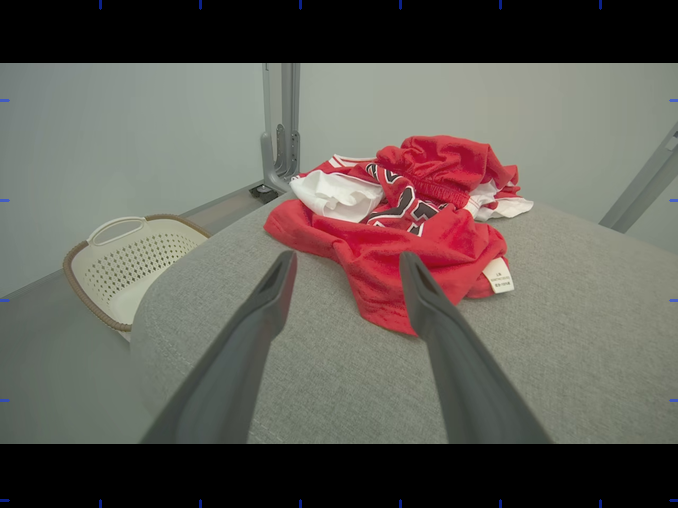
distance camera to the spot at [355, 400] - 156 mm
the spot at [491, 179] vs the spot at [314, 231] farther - The spot at [491, 179]
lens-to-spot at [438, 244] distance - 202 mm
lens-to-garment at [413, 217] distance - 248 mm
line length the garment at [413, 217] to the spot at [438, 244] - 54 mm
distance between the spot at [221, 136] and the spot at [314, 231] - 629 mm
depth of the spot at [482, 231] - 239 mm
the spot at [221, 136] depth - 699 mm
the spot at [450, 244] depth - 226 mm
